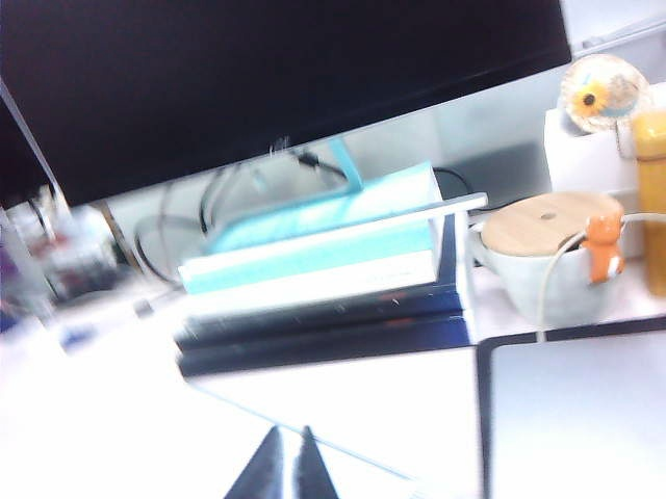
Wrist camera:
Is the gap between the camera and the spot at pixel [405, 462] smaller than 100 mm? Yes or no?
No

From this vantage point, how far off is the spot at pixel [352, 436]? Tell me briefly.
Estimated at 342 mm.

Depth order question: does the spot at pixel [445, 373] come after the spot at pixel [75, 425] going away from the camera? Yes or no?
No

